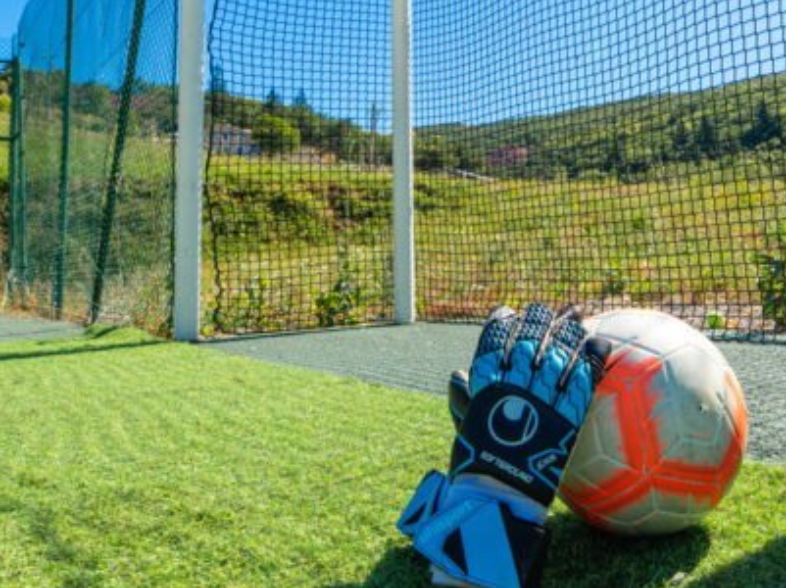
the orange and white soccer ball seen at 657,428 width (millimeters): 220
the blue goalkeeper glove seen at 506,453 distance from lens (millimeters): 938
